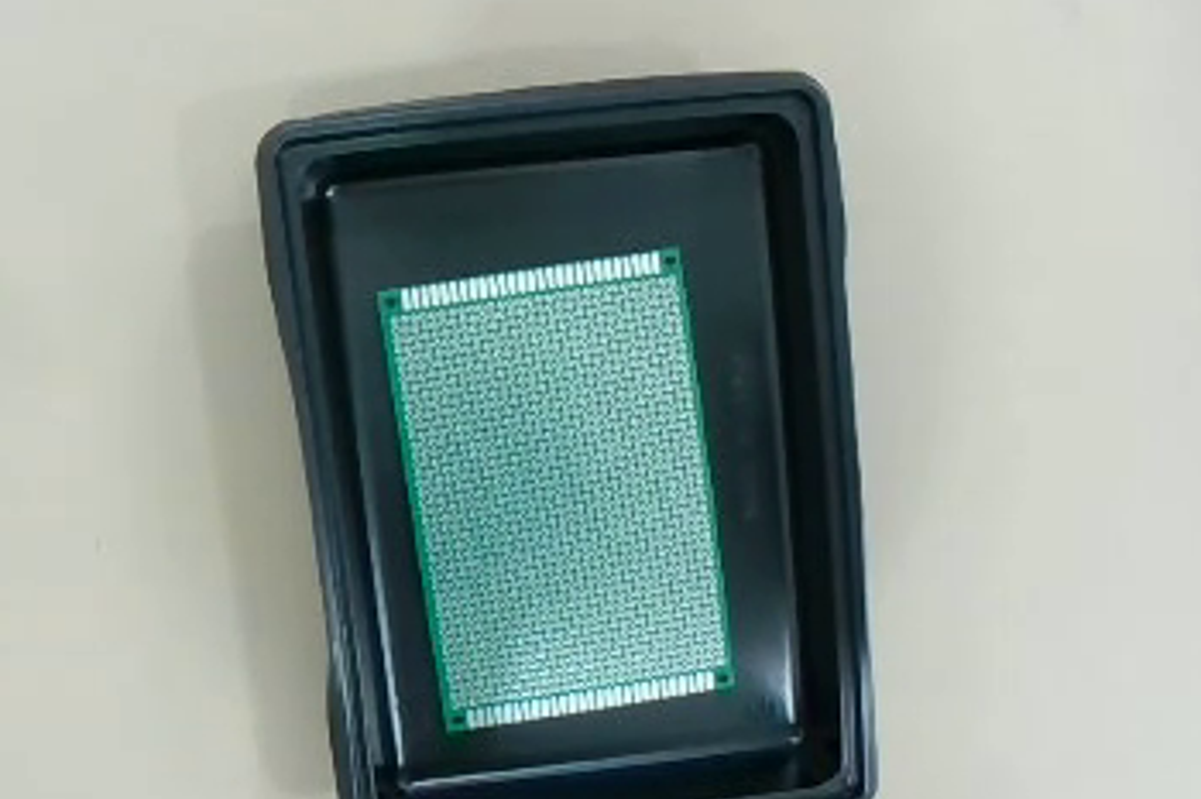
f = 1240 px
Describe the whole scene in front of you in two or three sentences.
A black rectangular tray with raised edges sits on a plain, pale beige surface. Inside it lies a green perforated circuit board with rows of silvery contacts along its two short ends. The board is slightly tilted, and nothing else is in the tray.
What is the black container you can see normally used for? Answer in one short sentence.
It is normally used for holding or carrying items.
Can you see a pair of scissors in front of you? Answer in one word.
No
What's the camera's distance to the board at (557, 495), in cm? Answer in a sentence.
The depth is 32.4 cm.
